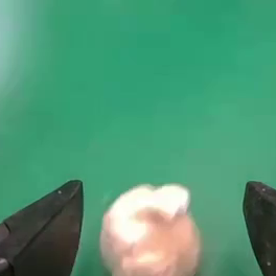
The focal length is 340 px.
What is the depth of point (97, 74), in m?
0.209
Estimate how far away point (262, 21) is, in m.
0.261
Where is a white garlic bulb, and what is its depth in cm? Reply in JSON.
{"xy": [150, 244], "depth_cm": 10.2}
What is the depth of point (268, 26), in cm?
25.5
